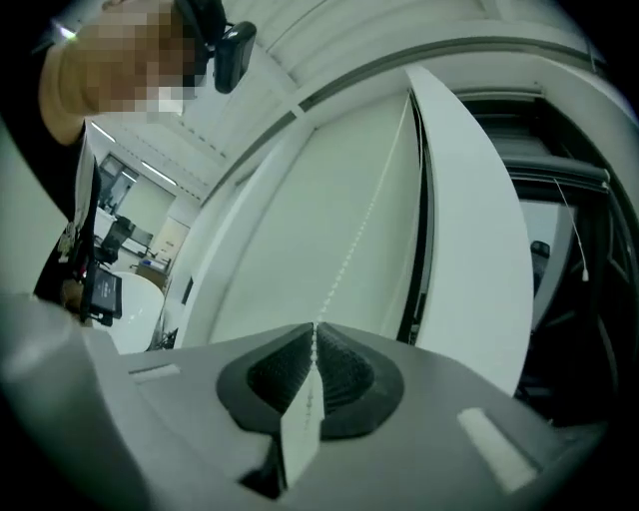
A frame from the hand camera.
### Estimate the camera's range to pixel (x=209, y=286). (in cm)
57.4 cm.

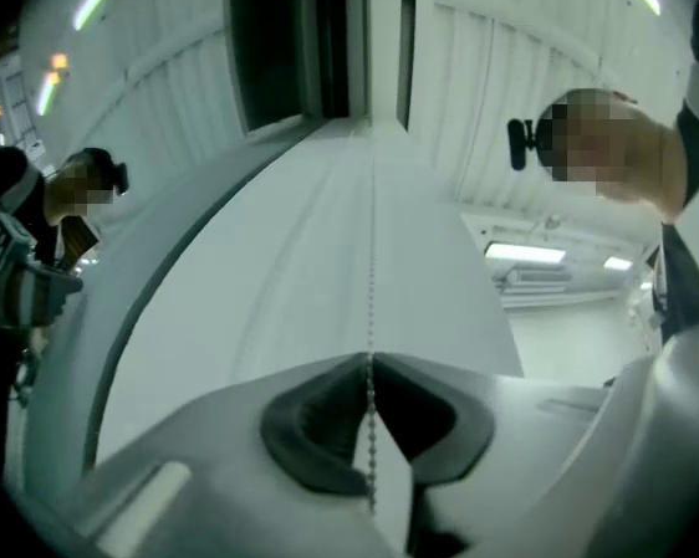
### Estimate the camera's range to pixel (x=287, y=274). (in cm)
15.8 cm.

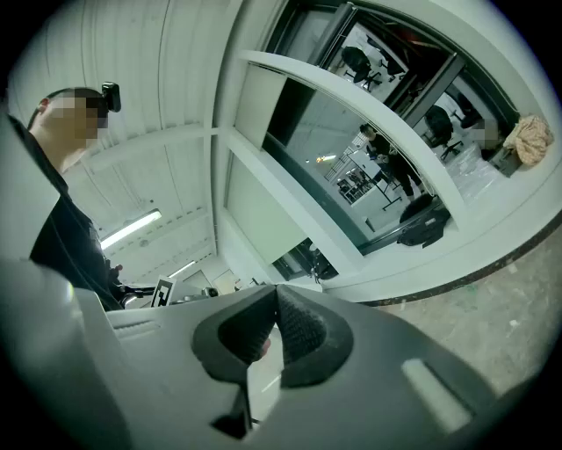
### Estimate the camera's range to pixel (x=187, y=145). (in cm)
134.7 cm.

